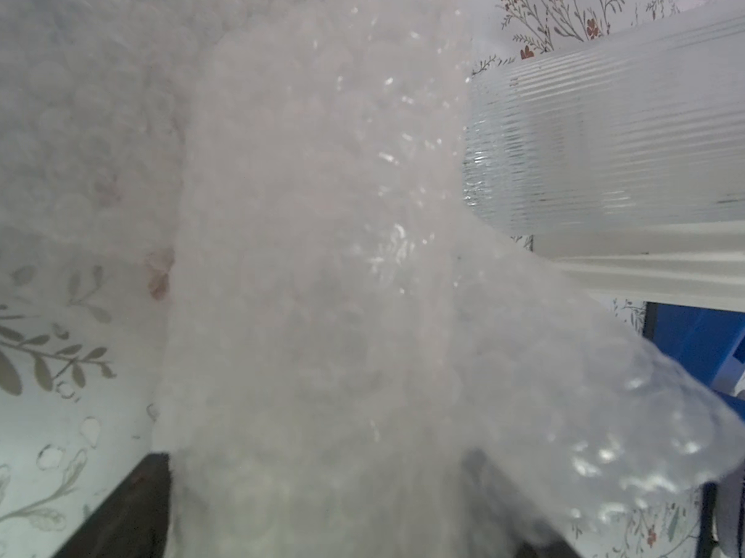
Operator: Checking alignment with the bubble wrap at (88, 64): does the arm go left or right? Tell me briefly.
Robot: Left, no doubt.
Operator: vertical gripper-frame offset to the bubble wrap at (88, 64)? Tell me briefly.
Robot: A correction of 7.6 cm up.
Operator: how far ahead of the gripper tips is the bubble wrap at (88, 64) along its axis
Tell me briefly.
Robot: Close to 6.7 cm.
